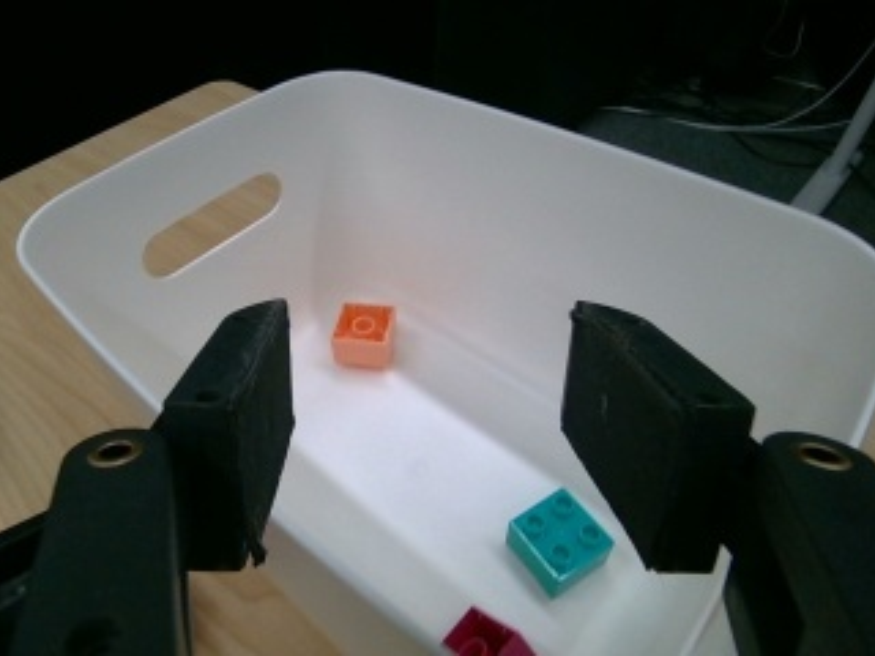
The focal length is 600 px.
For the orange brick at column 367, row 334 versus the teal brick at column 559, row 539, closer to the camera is the teal brick.
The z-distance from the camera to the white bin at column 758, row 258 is 206 mm.
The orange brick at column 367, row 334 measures 34 mm across.
